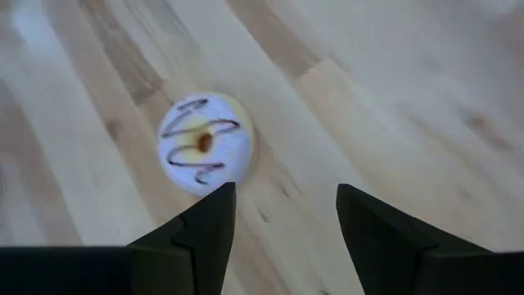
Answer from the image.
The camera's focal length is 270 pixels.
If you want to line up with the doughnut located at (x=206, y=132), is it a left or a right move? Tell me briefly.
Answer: Hmm, left.
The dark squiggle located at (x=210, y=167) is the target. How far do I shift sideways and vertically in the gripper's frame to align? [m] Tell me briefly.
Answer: You'd move 0.051 m left and 0.028 m down.
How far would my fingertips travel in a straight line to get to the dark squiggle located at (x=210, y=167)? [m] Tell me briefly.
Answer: Something like 0.106 m.
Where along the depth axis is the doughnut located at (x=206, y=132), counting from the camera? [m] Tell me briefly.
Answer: 0.208 m.
